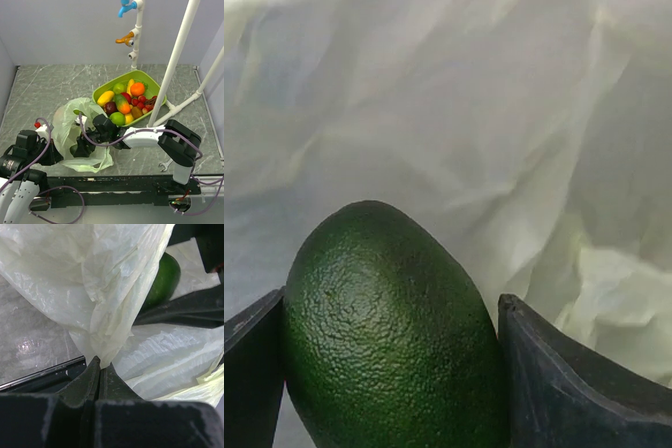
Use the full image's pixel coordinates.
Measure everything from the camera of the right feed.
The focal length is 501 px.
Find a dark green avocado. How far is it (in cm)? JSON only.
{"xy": [396, 359], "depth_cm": 11.1}
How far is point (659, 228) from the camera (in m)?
0.195
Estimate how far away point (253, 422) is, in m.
0.112
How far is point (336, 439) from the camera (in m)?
0.115
